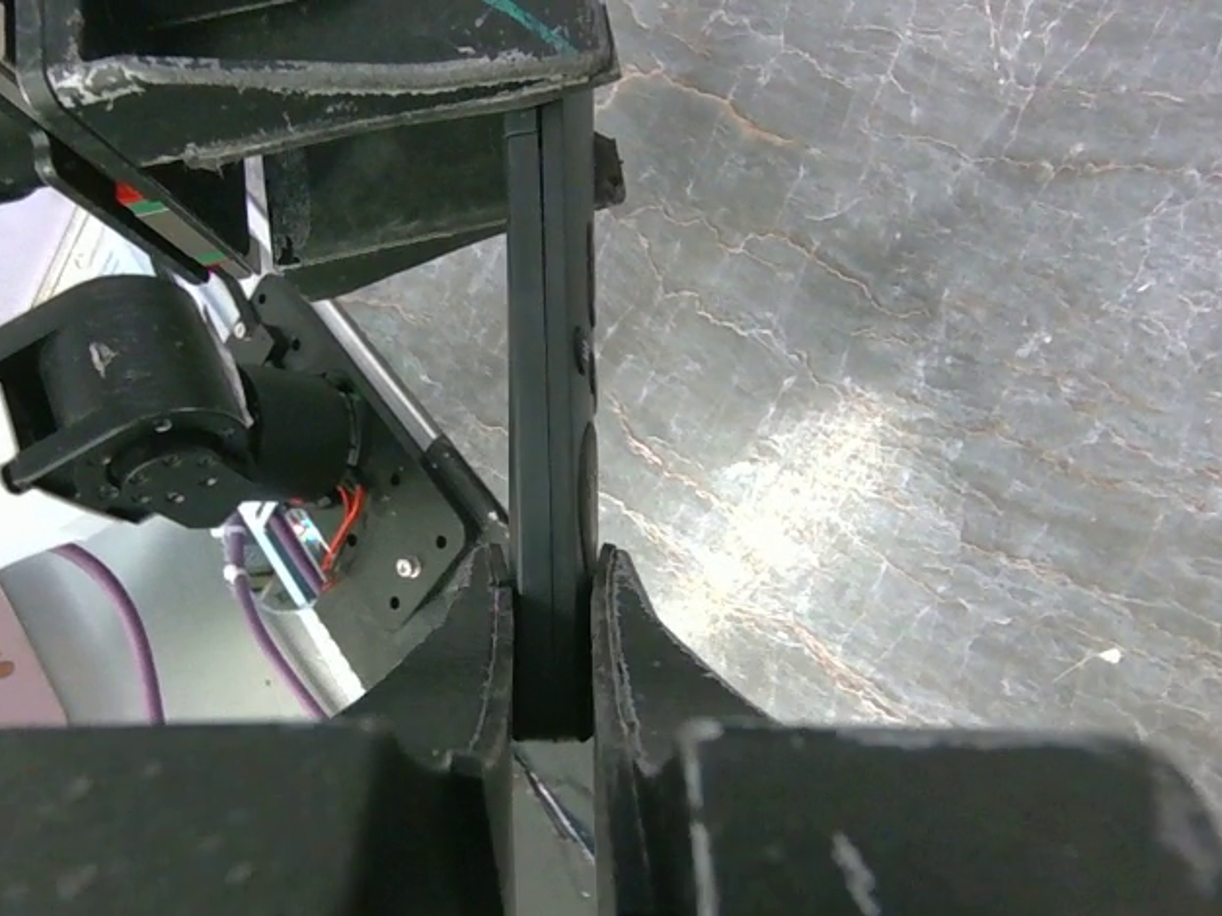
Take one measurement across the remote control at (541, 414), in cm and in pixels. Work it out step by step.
Physical span ≈ 1.2 cm
Edge pixels: (510, 415), (594, 414)
Apparent span = √((594 - 510)² + (415 - 414)²) = 84 px
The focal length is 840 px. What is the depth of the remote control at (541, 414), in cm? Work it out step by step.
Distance = focal length · physical span / apparent span = 840 · 1.2 / 84 = 12.0 cm
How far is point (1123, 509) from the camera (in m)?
0.242
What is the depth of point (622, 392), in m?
0.336
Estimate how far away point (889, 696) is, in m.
0.276
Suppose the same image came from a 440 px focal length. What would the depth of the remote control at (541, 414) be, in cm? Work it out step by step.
Distance = focal length · physical span / apparent span = 440 · 1.2 / 84 = 6.3 cm
